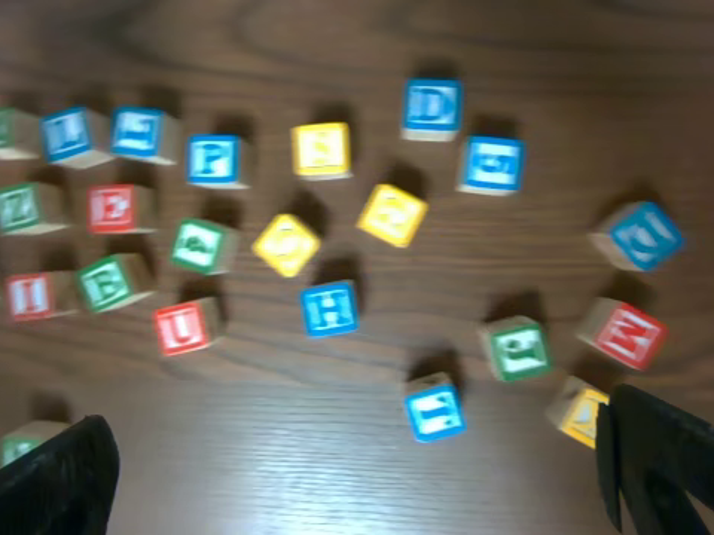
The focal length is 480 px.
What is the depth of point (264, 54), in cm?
32.8
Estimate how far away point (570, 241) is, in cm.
31.0
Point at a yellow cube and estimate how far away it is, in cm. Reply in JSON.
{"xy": [286, 244], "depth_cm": 30.0}
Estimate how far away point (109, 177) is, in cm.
34.4
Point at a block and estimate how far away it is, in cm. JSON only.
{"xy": [637, 237], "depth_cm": 27.7}
